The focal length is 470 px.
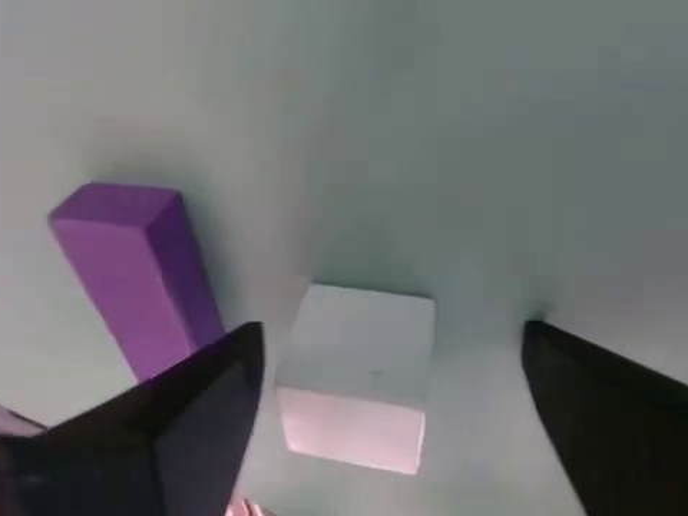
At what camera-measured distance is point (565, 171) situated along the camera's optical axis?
76mm

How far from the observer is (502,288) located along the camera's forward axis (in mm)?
96

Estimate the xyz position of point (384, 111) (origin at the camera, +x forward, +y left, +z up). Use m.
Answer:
(0.077, -0.007, 0.024)

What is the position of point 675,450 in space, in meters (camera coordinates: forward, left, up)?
(0.061, -0.045, -0.026)

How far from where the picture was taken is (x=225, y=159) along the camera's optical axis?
92 mm

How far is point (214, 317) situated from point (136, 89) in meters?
0.06

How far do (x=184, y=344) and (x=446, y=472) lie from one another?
0.325ft

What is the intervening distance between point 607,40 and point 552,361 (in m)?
0.06

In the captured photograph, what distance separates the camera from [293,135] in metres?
0.09

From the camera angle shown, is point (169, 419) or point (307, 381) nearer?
point (169, 419)

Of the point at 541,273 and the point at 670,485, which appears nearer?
the point at 670,485

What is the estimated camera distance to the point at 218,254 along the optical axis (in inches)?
4.36

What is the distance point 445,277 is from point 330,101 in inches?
1.71

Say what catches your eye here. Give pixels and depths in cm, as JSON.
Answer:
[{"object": "pale mint cube", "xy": [360, 376], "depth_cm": 8.9}, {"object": "purple bar", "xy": [139, 280], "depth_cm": 10.3}]

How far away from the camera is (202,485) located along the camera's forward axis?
73 millimetres

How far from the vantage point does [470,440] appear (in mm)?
139

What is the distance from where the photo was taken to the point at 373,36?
7.0cm

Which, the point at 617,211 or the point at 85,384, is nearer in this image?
the point at 617,211
